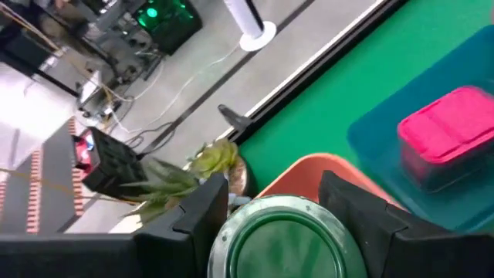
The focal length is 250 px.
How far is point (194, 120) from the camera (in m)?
1.973
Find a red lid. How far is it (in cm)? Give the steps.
Location: (450, 127)
Opposite edges: (437, 100), (466, 151)
Size in the image = √((466 − 437)² + (151 − 100)²) = 59 px
Physical size ≈ 5.0 cm
Distance from the camera = focal length × physical size ÷ size in the image = 250 × 5.0 ÷ 59 = 21.2 cm
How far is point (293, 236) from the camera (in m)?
0.073
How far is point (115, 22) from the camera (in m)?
2.579
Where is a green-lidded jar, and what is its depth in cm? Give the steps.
Location: (282, 239)
Opposite edges: (217, 236), (351, 236)
Size in the image = 351 − 217 = 134 px
Physical size ≈ 3.8 cm
Distance from the camera = focal length × physical size ÷ size in the image = 250 × 3.8 ÷ 134 = 7.1 cm
